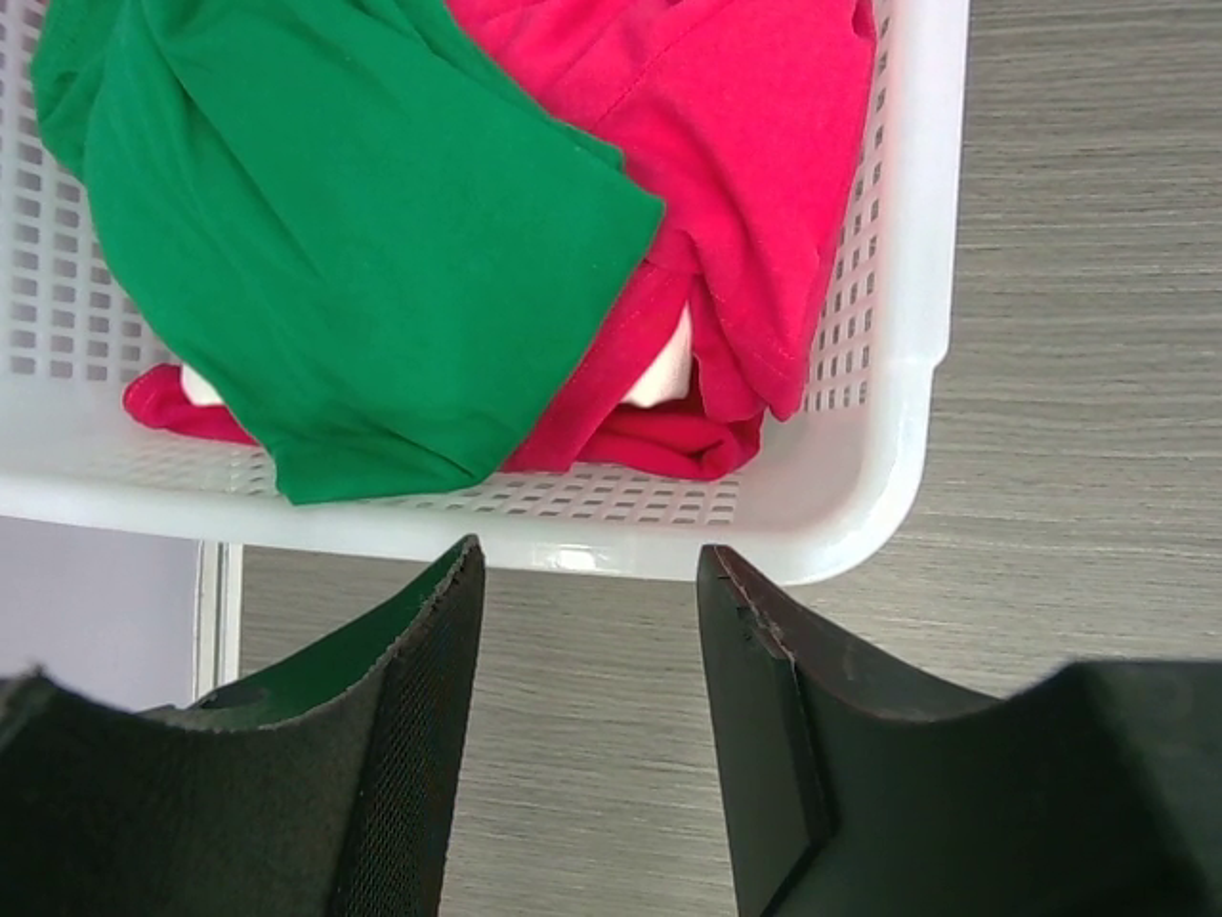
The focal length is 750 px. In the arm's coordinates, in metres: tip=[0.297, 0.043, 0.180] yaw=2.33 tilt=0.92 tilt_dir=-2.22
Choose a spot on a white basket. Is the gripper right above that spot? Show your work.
White basket: pixel (833, 482)
Going straight down, the gripper lands at: (646, 534)
Offset right in the image ≈ 0.051 m
Offset up in the image ≈ 0.015 m
Image right, in the arm's axes = (cos(yaw), sin(yaw)) = (cos(2.33), sin(2.33)) = (-0.688, 0.725)
Image up, in the arm's axes = (-sin(yaw), cos(yaw)) = (-0.725, -0.688)
Move = offset right × image right + offset up × image up = 0.051 × (-0.688, 0.725) + 0.015 × (-0.725, -0.688) = (-0.046, 0.027) m
Target = tip + move = (0.297, 0.043) + (-0.046, 0.027) = (0.251, 0.070) m
Distance to move = √((-0.046)² + 0.027²) = 0.053 m
Lined up (within 0.02 m)? 0.053 ≥ 0.02, so no
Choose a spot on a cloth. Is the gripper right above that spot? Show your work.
Cloth: pixel (340, 214)
Going straight down, the gripper lands at: (646, 534)
Offset right in the image ≈ -0.093 m
Offset up in the image ≈ 0.097 m
Image right, in the arm's axes = (cos(yaw), sin(yaw)) = (cos(2.33), sin(2.33)) = (-0.688, 0.725)
Image up, in the arm's axes = (-sin(yaw), cos(yaw)) = (-0.725, -0.688)
Move = offset right × image right + offset up × image up = -0.093 × (-0.688, 0.725) + 0.097 × (-0.725, -0.688) = (-0.006, -0.134) m
Target = tip + move = (0.297, 0.043) + (-0.006, -0.134) = (0.291, -0.091) m
Distance to move = √((-0.006)² + (-0.134)²) = 0.134 m
Lined up (within 0.02 m)? 0.134 ≥ 0.02, so no
